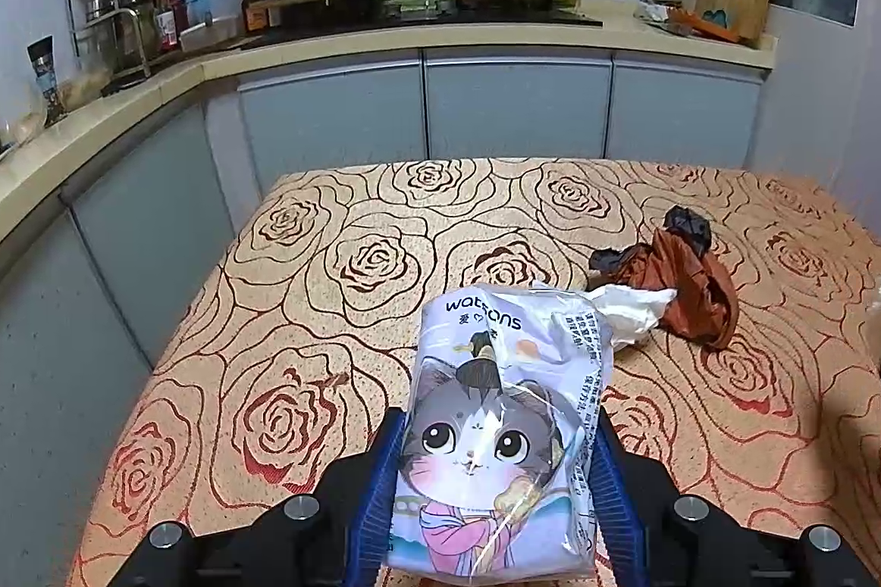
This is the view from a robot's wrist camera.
### Quick check: width of the plastic cat-print packet?
Looks like 41 mm.

### The cartoon cat is how far from the camera?
Somewhere near 96 mm.

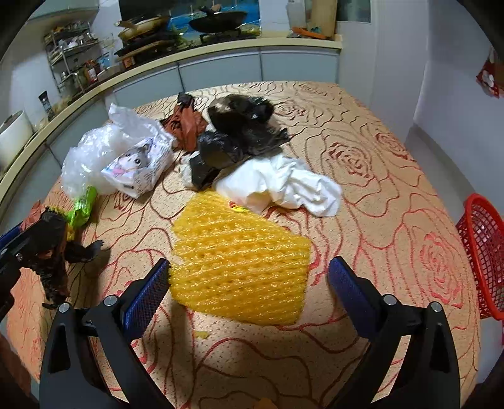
### Quick check: width of the white tissue at (270, 178)?
Looks like 36 mm.

### The white tissue at (270, 178) is how far from the camera?
Somewhere near 132 mm.

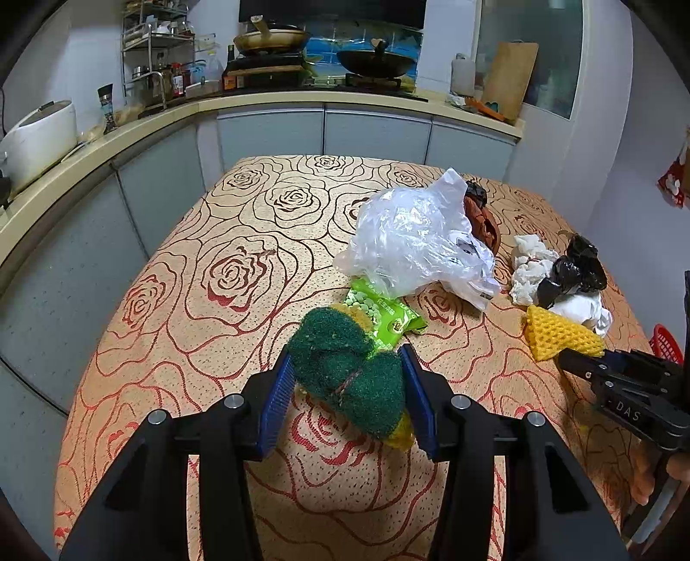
### Quick check: width of the green sponge at (336, 363)?
Looks like 33 mm.

### The gold rose-patterned cloth is how far from the camera?
Somewhere near 186 mm.

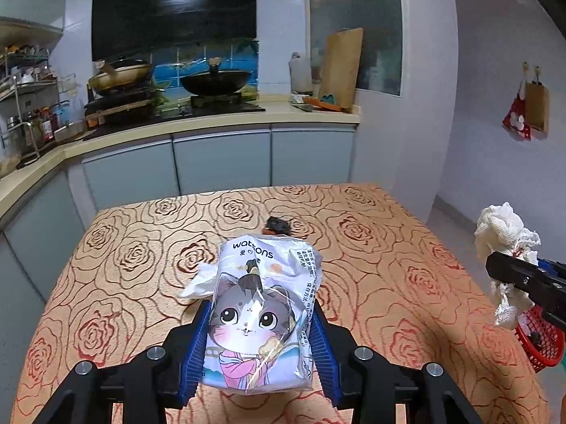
### Quick check: width of the cartoon cat?
Looks like 35 mm.

### The plastic cat-print packet is how far from the camera?
Somewhere near 90 mm.

